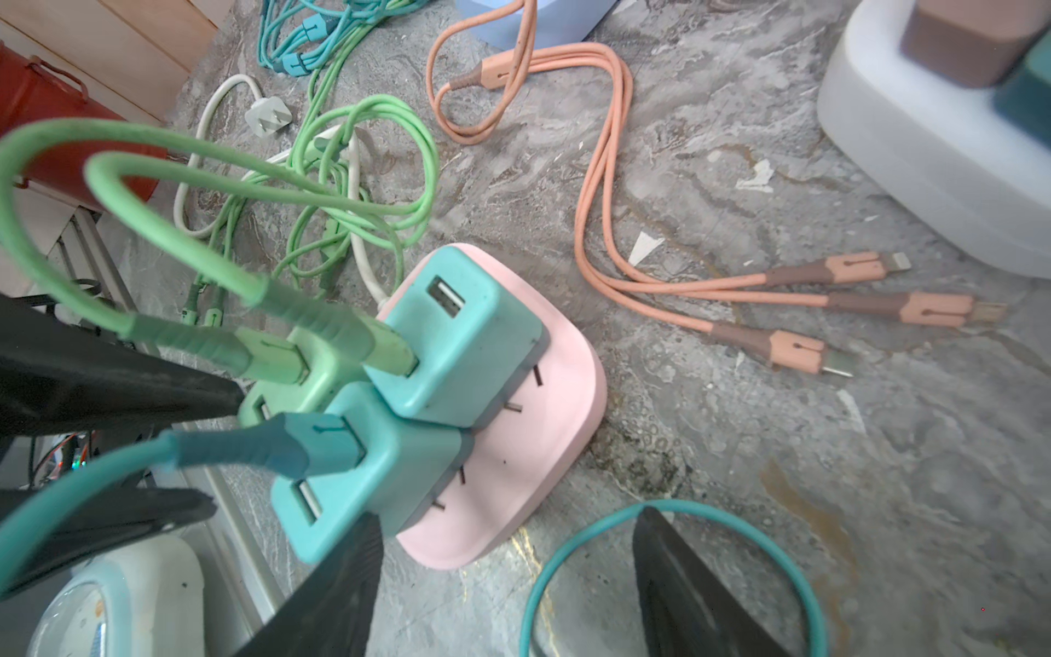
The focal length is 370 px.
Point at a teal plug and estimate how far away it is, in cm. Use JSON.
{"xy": [476, 338], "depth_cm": 9.0}
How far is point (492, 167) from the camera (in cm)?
19.8
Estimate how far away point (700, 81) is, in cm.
16.2
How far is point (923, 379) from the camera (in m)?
0.109
